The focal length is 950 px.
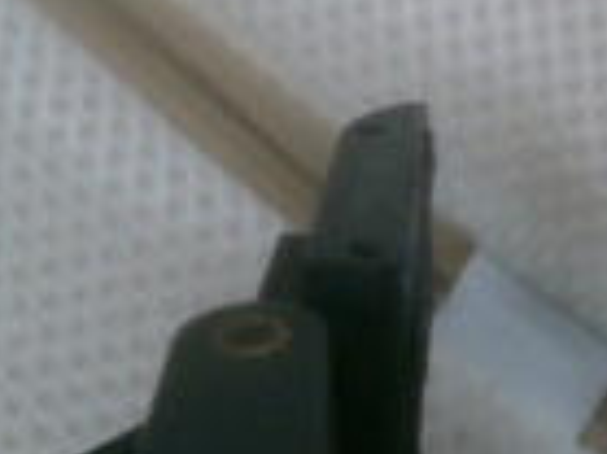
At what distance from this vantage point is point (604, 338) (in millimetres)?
127

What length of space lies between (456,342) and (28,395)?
0.175 feet

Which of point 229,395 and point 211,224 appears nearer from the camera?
point 229,395

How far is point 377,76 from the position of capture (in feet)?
0.374

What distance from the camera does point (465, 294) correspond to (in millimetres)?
131

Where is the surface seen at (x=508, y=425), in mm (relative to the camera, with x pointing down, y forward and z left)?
(25, 122, -27)

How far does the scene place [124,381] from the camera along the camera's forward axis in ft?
0.345

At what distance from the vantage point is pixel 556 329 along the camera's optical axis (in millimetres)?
129

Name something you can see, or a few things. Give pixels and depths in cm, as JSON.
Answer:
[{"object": "white tag", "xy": [504, 399], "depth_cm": 12.4}]

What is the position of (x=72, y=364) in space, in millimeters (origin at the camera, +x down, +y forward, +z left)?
(14, 105, 23)

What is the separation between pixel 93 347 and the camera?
10.5 cm

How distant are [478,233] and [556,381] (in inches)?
0.89

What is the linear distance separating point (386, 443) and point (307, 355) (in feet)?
0.046

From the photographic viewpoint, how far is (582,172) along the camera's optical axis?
0.118 metres

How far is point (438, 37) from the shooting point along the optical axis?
11.3 centimetres
